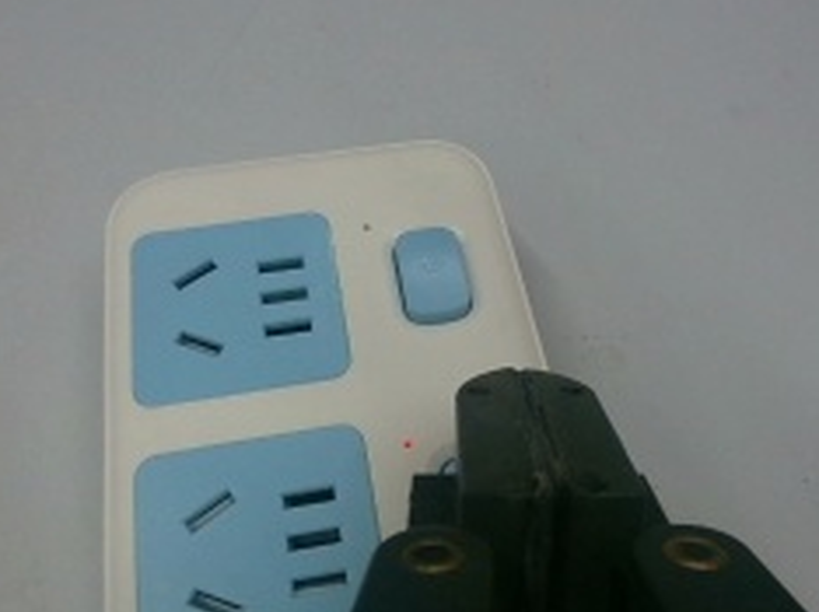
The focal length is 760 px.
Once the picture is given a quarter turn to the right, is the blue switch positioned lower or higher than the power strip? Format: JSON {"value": "lower"}
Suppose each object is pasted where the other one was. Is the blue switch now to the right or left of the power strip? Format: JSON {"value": "left"}
